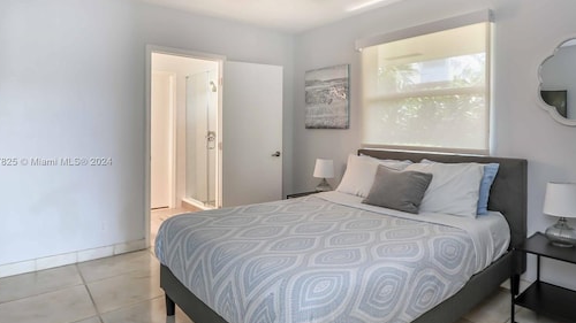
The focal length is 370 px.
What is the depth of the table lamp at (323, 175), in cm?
430.5
